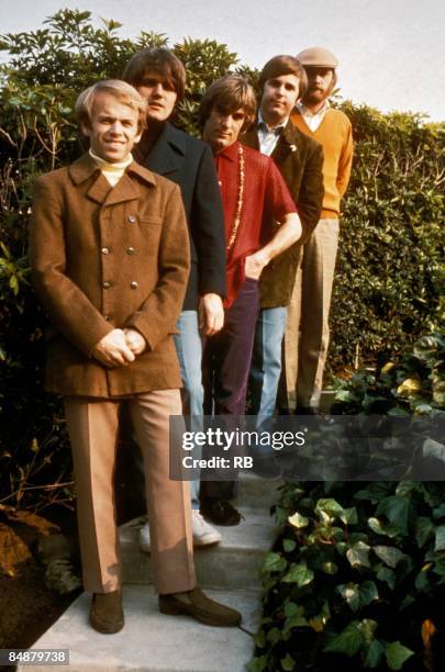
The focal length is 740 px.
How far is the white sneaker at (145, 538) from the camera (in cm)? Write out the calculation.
Edge pixels: (146, 522), (147, 553)
Actual size parallel to the image plane ≈ 13.2 cm
Size in pixels = √((147 - 146)² + (553 - 522)²) = 31 px
Depth = focal length × actual size / size in pixels = 740 × 13.2 / 31 = 315.1 cm
